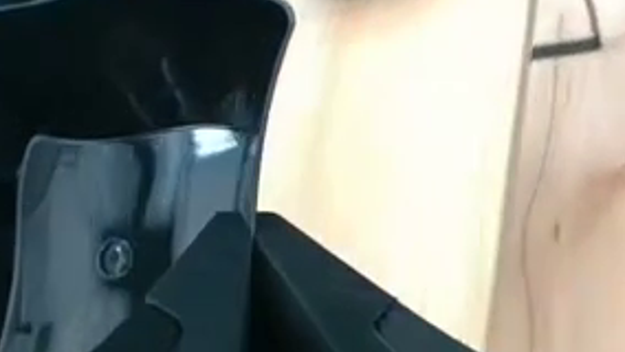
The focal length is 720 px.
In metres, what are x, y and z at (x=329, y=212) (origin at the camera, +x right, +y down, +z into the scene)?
(0.006, 0.015, 0.313)

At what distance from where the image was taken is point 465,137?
1.016ft

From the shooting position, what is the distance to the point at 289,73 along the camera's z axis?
0.389 metres

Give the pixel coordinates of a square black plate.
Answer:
(71, 199)

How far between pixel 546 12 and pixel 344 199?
32.3 centimetres

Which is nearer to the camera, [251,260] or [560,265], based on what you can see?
[251,260]

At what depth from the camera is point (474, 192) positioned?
0.949 ft

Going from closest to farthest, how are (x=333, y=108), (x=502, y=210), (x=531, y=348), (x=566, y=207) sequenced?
1. (x=502, y=210)
2. (x=333, y=108)
3. (x=531, y=348)
4. (x=566, y=207)

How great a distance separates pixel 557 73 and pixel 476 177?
25.9cm

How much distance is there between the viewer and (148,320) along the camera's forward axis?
7.0 cm

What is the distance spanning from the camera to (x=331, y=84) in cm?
36.8

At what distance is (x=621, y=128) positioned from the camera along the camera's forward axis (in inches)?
18.53

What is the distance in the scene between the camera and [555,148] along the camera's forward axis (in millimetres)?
481

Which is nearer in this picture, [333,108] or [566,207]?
[333,108]

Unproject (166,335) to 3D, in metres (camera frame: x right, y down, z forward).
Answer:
(-0.014, 0.015, 0.067)

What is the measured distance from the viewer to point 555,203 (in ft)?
1.494

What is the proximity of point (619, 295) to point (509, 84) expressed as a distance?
151 mm

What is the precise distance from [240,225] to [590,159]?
40.4 cm
